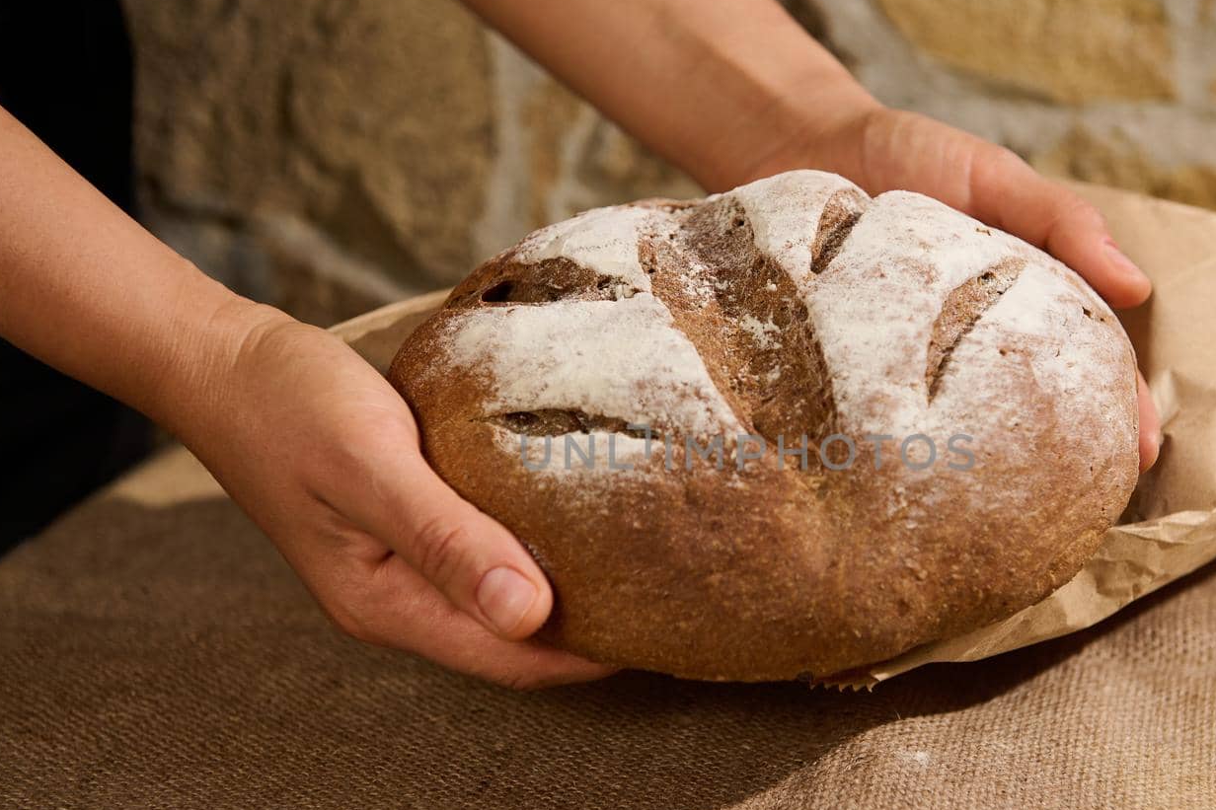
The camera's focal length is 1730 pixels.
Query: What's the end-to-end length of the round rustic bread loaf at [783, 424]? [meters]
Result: My estimate is 0.207 meters.
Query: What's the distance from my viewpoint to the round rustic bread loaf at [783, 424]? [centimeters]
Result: 49.1 centimeters or so.
